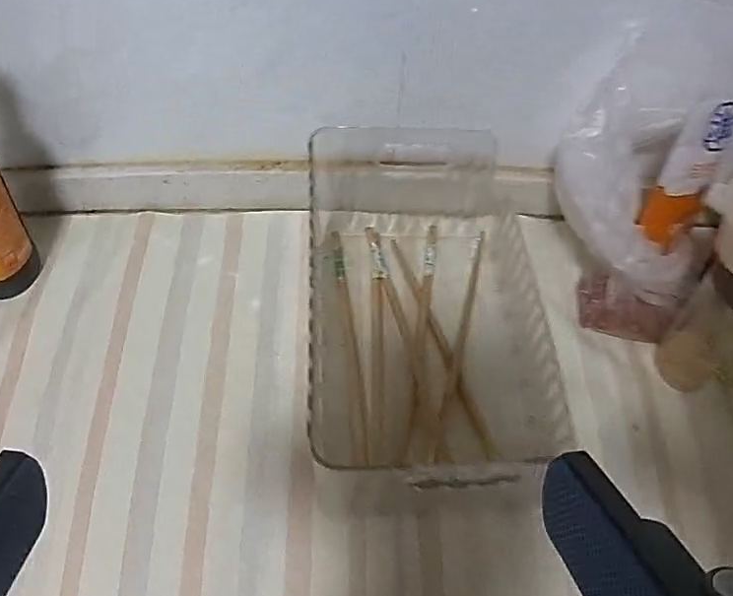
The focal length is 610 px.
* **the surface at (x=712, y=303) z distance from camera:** 36.8 centimeters
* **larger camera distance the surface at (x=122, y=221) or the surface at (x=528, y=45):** the surface at (x=122, y=221)
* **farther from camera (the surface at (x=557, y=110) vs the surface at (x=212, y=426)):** the surface at (x=557, y=110)
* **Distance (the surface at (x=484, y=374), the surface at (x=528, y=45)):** 23.9 centimeters
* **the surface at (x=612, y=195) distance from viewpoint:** 38.0 centimeters
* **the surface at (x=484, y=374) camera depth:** 42.4 centimeters
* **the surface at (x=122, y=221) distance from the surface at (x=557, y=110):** 37.6 centimeters
